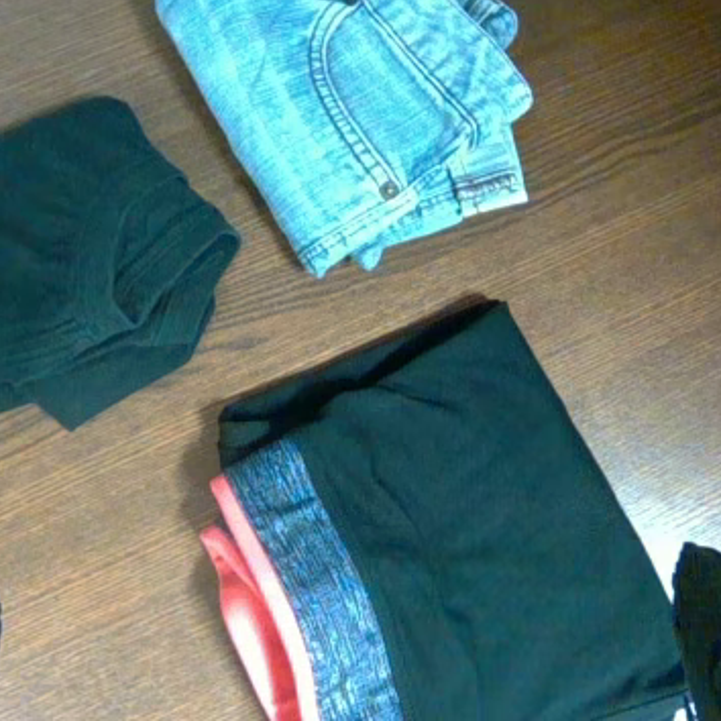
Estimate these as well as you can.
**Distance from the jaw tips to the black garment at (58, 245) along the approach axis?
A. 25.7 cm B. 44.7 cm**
A

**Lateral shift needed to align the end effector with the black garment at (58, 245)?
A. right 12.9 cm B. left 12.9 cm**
B

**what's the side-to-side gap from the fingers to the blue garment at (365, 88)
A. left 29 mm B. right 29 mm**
B

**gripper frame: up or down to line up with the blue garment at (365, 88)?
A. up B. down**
A

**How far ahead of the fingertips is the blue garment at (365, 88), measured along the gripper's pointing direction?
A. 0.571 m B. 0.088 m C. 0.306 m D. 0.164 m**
C

